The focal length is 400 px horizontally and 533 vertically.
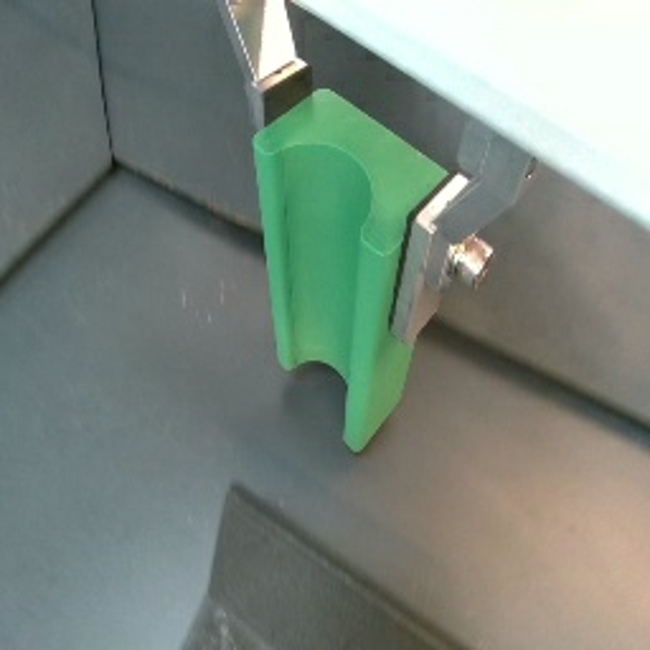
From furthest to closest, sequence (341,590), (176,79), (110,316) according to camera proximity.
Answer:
(176,79) > (110,316) > (341,590)

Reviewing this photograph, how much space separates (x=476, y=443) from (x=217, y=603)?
0.136 meters

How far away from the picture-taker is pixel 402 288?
128 millimetres

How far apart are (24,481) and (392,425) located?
0.189 metres

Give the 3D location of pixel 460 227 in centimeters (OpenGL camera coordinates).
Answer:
(3.9, 2.0, -10.8)

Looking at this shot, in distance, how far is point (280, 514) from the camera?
0.623ft

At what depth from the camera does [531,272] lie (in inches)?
8.23

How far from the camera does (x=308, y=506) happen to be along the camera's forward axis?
0.191 metres

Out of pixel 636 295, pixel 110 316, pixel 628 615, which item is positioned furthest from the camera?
pixel 110 316

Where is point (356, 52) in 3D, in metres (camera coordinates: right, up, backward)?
(0.023, 0.122, -0.232)

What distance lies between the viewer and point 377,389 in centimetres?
16.8

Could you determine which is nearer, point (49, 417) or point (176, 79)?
point (49, 417)

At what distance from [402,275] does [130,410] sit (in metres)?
0.164

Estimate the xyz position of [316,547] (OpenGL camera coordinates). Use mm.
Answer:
(-1, -76, -182)

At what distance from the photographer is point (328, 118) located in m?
0.146

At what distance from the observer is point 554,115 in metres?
0.064

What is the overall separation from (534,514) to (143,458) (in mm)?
194

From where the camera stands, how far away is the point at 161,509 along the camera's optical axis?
0.192 metres

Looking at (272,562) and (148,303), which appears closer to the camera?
(272,562)

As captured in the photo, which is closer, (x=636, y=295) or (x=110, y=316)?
(x=636, y=295)

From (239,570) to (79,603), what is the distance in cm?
7.7

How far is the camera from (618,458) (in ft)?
0.652

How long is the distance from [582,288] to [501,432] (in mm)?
69
